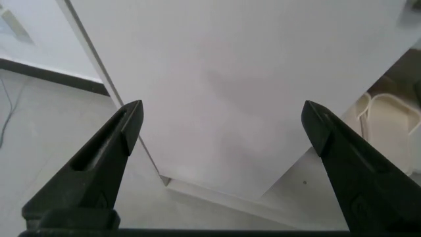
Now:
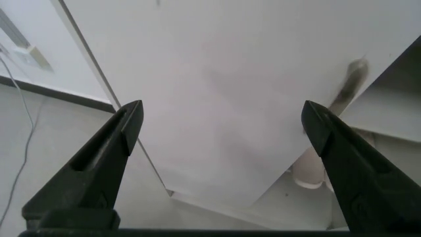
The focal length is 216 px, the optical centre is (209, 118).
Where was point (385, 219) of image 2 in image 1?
on the gripper
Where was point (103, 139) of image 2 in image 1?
on the gripper
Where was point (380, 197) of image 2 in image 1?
on the gripper
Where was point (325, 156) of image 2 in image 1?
on the gripper
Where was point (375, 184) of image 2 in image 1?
on the gripper
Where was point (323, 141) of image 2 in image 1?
on the gripper
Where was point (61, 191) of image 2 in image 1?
on the gripper
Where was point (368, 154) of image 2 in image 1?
on the gripper
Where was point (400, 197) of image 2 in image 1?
on the gripper
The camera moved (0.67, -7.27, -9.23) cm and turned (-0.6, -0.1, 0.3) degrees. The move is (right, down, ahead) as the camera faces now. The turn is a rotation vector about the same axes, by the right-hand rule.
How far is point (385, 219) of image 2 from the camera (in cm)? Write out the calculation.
Match in image 1: it moves with the camera, so can't triangulate
Depth by eye ≈ 6.6 cm
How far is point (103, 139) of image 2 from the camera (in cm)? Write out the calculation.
Match in image 1: it moves with the camera, so can't triangulate
Depth by eye ≈ 9.1 cm
